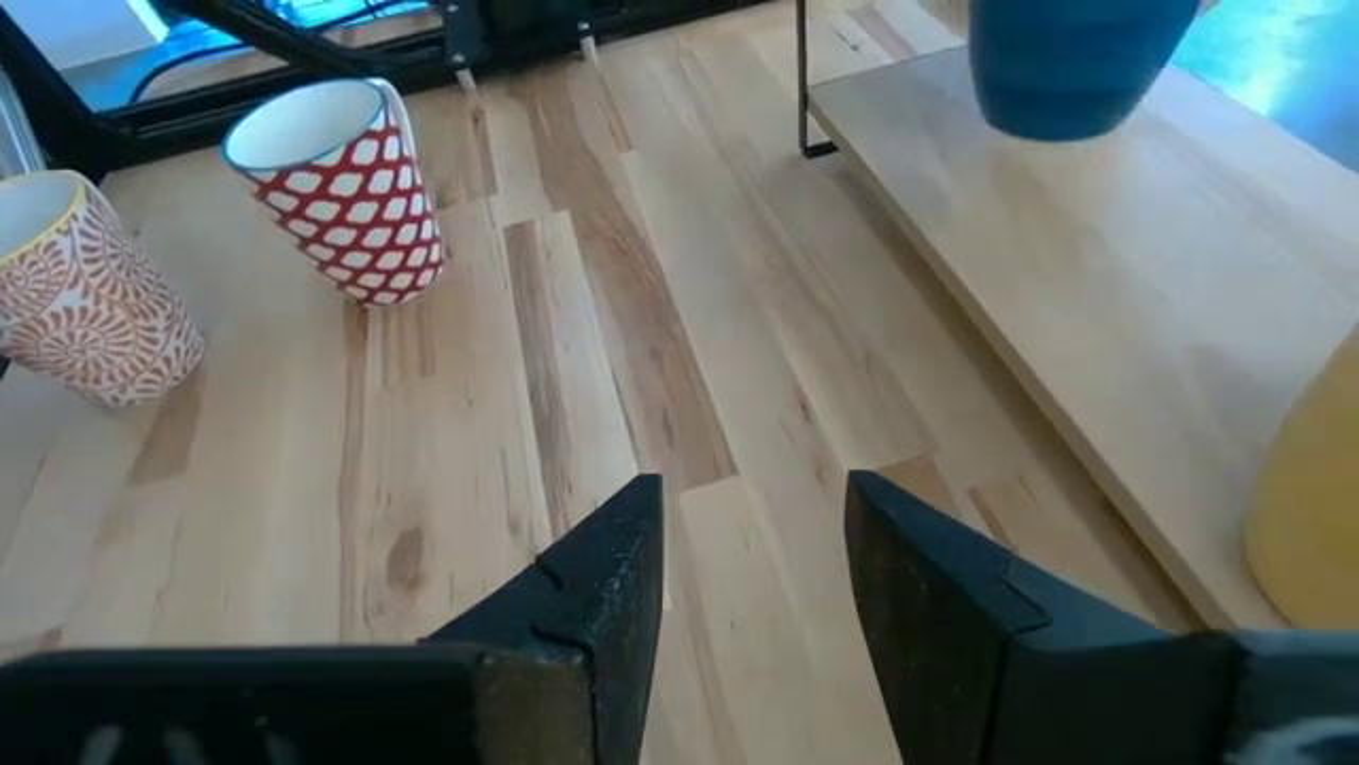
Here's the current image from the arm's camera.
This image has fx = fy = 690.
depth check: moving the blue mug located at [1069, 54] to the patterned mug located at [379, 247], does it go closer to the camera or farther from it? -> Farther
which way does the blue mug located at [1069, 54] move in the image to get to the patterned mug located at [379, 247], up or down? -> Down
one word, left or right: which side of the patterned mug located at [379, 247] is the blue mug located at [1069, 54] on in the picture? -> Right
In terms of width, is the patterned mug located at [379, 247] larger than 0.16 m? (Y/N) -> N
